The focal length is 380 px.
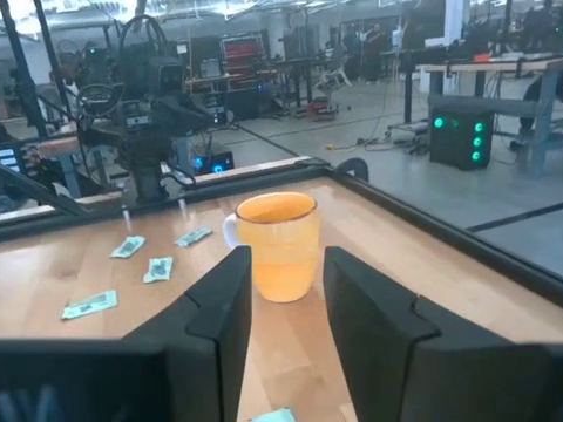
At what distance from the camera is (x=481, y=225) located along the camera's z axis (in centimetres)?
236.4

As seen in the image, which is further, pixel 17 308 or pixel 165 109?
pixel 165 109

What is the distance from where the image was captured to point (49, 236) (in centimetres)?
66.5

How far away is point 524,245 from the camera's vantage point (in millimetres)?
2116

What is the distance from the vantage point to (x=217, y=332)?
0.062 meters

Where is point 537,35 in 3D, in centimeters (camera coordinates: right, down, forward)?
(205.0, -140.9, 318.7)

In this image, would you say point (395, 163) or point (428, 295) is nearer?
point (428, 295)

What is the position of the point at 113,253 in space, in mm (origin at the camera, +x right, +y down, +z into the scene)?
(-260, 66, 567)

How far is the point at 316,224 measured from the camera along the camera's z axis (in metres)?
0.392

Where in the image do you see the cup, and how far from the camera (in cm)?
(277, 244), 37.9 cm

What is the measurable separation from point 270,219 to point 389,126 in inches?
175.76

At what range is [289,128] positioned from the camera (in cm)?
460.4

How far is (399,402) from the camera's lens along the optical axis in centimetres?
6.4

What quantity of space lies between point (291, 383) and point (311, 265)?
13.3 cm

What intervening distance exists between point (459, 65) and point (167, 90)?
297.6 centimetres

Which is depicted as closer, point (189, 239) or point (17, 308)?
point (17, 308)

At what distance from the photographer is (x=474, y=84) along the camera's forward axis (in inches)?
140.06

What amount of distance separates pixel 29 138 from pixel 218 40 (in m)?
2.957
